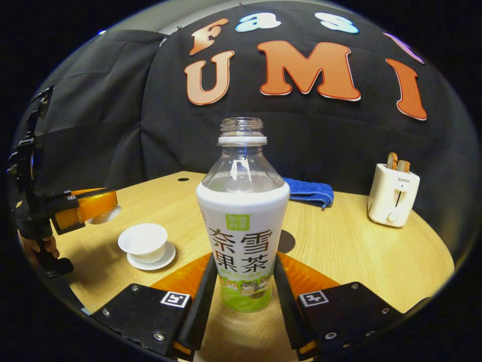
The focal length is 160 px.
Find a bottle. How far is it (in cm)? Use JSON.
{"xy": [242, 189], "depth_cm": 8.2}
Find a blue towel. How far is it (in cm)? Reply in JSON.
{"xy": [314, 192], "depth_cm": 46.6}
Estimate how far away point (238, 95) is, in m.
0.543
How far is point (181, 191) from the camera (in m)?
0.564
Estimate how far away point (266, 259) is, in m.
0.102
